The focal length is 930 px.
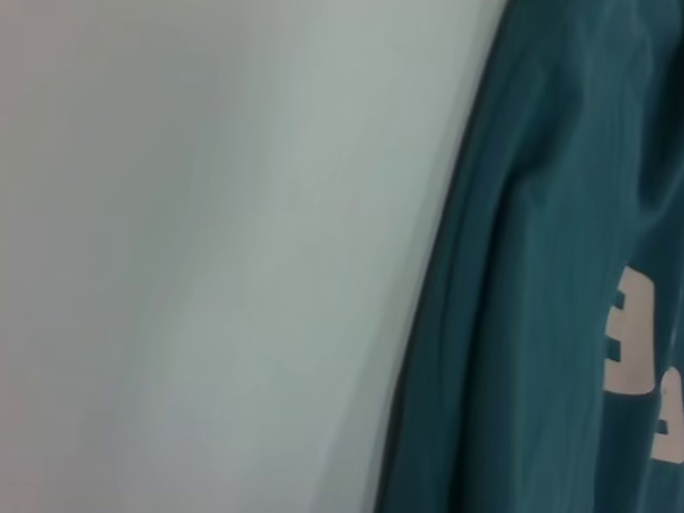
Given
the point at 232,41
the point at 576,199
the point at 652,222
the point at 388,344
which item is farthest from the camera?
the point at 652,222

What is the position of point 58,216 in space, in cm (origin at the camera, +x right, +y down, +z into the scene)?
(-3.7, -0.5, 12.0)

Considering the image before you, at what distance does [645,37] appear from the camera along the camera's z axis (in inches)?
13.19

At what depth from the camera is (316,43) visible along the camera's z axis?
0.177m

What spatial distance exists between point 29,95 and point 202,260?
4.1cm

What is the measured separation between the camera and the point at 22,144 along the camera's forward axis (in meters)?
0.115

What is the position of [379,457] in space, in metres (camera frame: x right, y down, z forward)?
(0.008, 0.044, 0.203)

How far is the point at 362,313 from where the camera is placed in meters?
0.195

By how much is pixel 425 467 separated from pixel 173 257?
0.090 metres

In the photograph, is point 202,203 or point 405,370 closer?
point 202,203

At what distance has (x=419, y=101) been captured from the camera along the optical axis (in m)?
0.217

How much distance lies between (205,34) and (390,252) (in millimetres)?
75

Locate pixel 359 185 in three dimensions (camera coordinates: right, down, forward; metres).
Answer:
(0.004, -0.015, 0.193)

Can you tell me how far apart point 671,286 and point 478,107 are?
17.6cm

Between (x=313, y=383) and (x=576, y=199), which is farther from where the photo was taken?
(x=576, y=199)

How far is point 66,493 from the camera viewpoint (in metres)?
0.122

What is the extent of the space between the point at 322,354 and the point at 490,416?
0.174ft

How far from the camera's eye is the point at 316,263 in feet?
0.584

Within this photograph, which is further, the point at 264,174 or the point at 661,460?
the point at 661,460

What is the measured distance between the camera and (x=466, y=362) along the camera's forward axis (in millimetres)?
220

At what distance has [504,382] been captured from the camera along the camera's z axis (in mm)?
220

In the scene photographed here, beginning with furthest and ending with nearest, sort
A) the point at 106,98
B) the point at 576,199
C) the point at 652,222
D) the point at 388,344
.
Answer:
1. the point at 652,222
2. the point at 576,199
3. the point at 388,344
4. the point at 106,98
